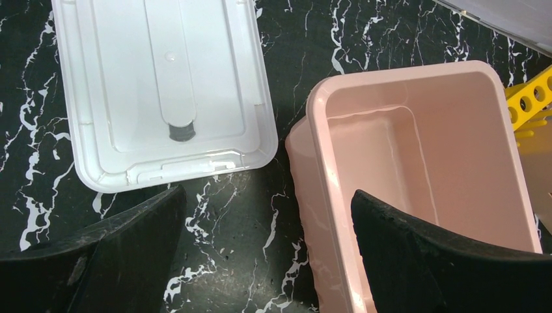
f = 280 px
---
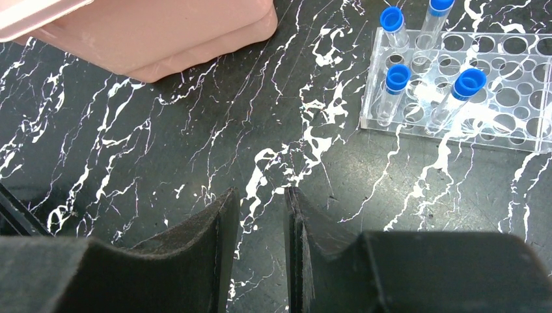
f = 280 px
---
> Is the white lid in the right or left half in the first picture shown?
left
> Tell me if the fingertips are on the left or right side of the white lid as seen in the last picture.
right
